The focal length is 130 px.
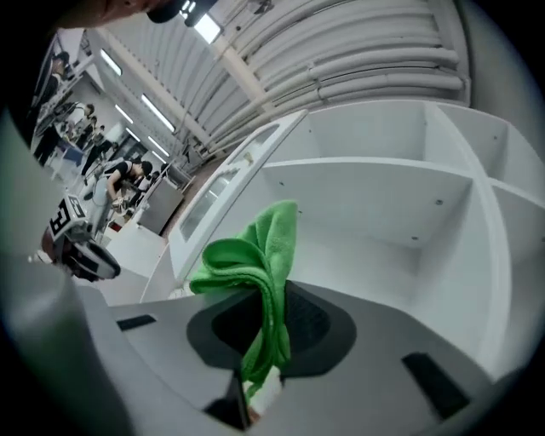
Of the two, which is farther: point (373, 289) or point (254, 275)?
point (373, 289)

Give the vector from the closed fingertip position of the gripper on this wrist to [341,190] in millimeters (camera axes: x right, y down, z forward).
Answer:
(139, -106, 128)

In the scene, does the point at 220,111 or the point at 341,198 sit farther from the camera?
the point at 220,111

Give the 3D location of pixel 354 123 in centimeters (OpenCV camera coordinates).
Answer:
(26.9, -31.7, 33.5)

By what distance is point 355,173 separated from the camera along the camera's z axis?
0.184 metres

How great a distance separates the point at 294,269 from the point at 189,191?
278.5cm

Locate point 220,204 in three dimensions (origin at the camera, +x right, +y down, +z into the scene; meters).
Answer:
(-0.117, -0.027, 0.267)

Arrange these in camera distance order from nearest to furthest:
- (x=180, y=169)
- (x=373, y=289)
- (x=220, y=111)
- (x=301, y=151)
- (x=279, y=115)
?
(x=373, y=289)
(x=301, y=151)
(x=279, y=115)
(x=220, y=111)
(x=180, y=169)

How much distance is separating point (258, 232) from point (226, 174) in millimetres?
377

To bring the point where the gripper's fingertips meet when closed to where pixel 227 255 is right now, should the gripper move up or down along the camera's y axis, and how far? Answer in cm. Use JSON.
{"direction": "up", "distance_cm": 2.3}

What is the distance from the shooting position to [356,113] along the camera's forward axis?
1.008ft

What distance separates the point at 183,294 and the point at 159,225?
2.345 meters

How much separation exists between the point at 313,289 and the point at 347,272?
281 millimetres

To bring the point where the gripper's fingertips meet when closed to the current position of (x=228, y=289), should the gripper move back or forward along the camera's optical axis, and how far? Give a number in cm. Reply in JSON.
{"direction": "back", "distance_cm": 2.3}

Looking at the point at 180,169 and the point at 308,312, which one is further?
the point at 180,169

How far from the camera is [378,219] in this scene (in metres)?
0.234

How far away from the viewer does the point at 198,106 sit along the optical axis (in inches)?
71.68

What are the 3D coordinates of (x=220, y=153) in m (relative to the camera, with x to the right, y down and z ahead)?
(-1.132, -1.317, 2.397)

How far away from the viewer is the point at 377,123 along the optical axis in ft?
0.948

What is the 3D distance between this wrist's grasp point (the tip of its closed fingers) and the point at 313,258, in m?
0.291

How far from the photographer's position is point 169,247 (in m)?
0.410

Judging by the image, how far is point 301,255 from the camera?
387mm

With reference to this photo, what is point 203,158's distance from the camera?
2769 millimetres

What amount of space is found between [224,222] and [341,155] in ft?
1.636

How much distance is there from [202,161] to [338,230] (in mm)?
3999

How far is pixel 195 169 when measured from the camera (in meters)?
3.480

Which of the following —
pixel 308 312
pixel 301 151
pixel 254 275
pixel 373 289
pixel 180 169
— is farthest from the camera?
pixel 180 169
